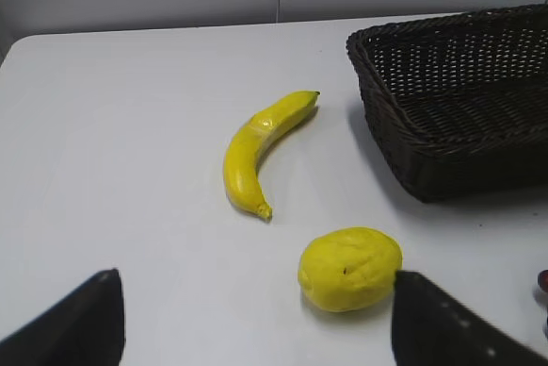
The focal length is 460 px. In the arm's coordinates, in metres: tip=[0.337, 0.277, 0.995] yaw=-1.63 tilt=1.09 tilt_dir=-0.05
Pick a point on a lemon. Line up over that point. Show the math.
Lemon: at (350, 270)
Going straight down, the gripper lands: below the image
Offset right in the image: about 0.072 m
Offset up in the image: about 0.131 m
Image right, in the arm's axes = (cos(yaw), sin(yaw)) = (cos(-1.63), sin(-1.63)) = (-0.059, -0.998)
Image up, in the arm's axes = (-sin(yaw), cos(yaw)) = (0.998, -0.059)
Move = offset right * image right + offset up * image up = 0.072 * (-0.059, -0.998) + 0.131 * (0.998, -0.059) = (0.126, -0.080) m
New position = tip + move = (0.337, 0.277) + (0.126, -0.080) = (0.463, 0.197) m
Distance to move = sqrt(0.126^2 + (-0.080)^2) = 0.149 m
Already lined up (within 0.02 m)? 0.149 >= 0.02, so no
